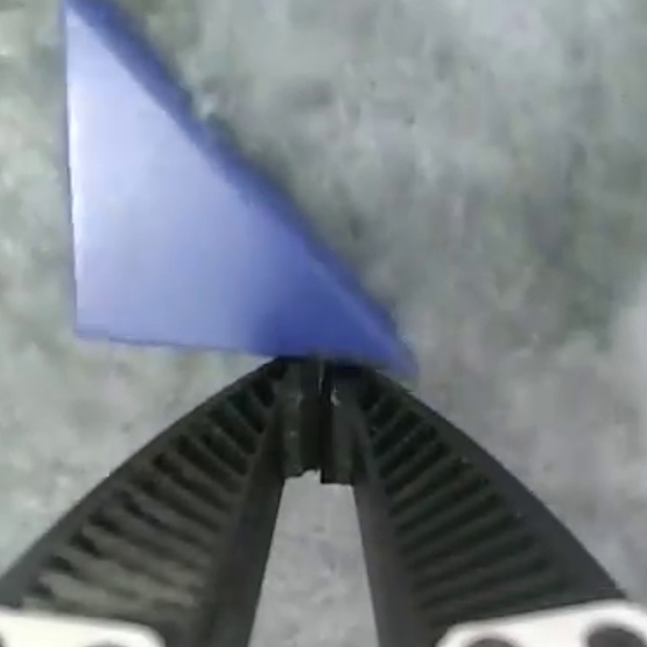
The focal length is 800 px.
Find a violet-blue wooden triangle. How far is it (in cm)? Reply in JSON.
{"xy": [180, 236], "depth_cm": 11.3}
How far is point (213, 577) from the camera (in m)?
0.083
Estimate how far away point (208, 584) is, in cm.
8.2
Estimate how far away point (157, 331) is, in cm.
11.8
